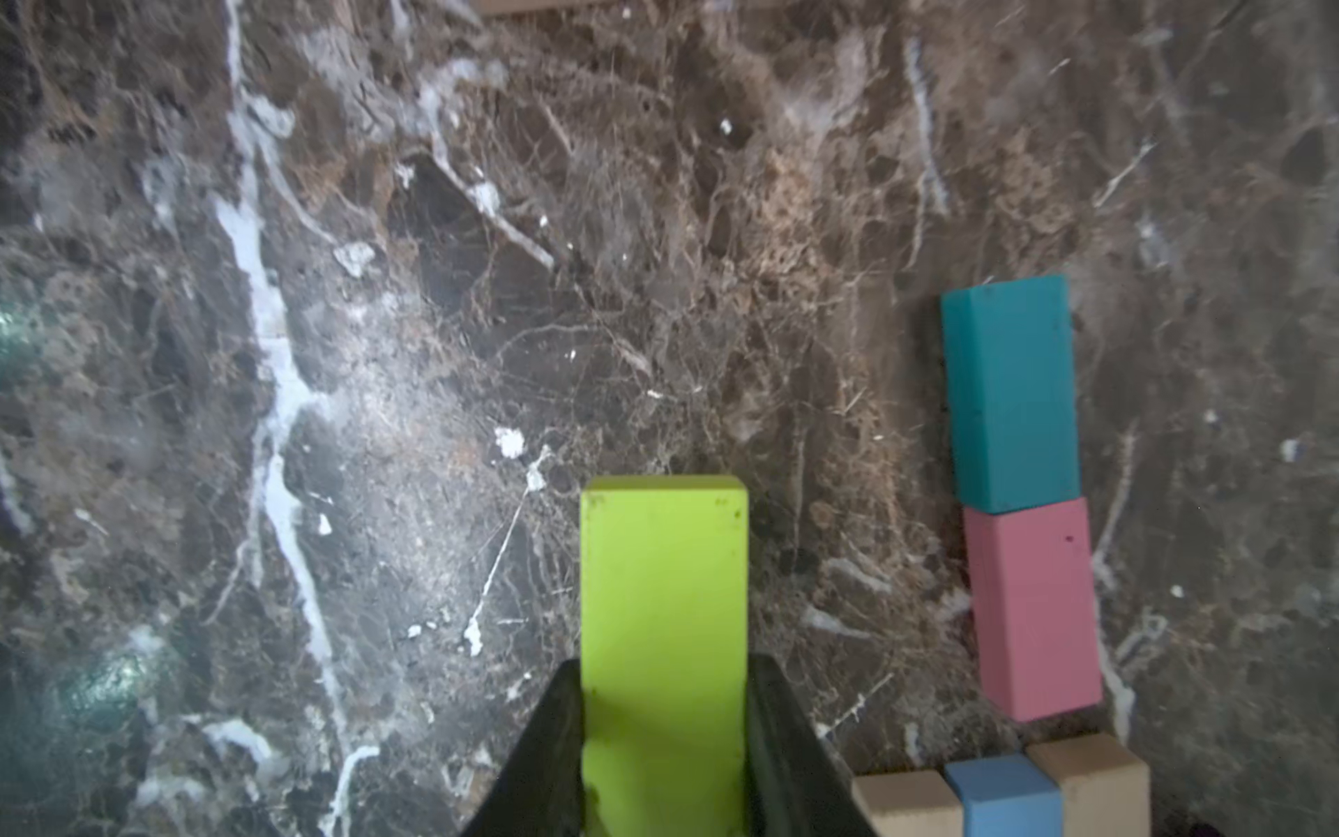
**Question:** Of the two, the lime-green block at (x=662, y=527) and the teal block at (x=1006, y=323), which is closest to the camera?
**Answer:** lime-green block

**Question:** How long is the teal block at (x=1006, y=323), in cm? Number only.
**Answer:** 6.1

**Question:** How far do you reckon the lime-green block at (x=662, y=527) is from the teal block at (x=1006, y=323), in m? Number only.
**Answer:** 0.114

